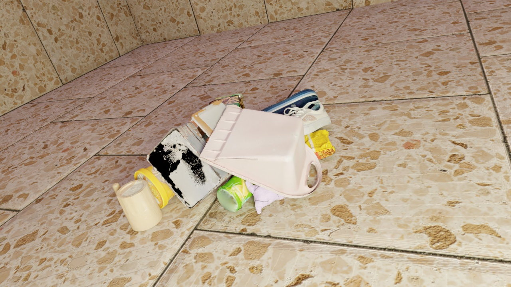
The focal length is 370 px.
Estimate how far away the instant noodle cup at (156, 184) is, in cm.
99.1
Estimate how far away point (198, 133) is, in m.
1.25
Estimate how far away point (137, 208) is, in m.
0.89
